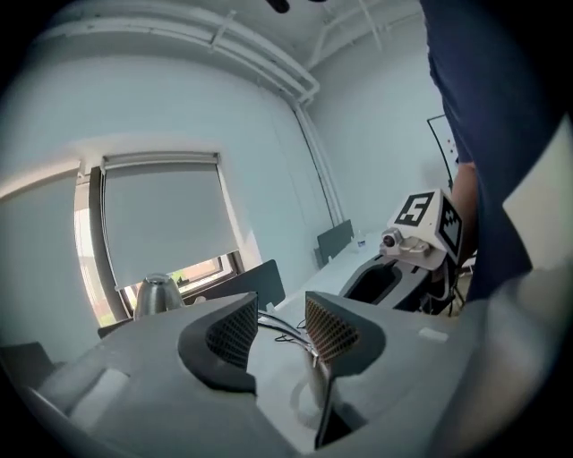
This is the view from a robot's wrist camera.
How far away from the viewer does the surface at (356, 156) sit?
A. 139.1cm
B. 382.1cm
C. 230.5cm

A. 139.1cm

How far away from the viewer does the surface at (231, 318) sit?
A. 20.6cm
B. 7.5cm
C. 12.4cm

B. 7.5cm

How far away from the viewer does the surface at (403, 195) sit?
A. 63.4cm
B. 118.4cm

B. 118.4cm

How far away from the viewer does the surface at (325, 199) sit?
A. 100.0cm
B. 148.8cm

B. 148.8cm

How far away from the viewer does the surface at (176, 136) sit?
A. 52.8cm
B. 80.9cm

A. 52.8cm

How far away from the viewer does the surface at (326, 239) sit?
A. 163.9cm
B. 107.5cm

B. 107.5cm

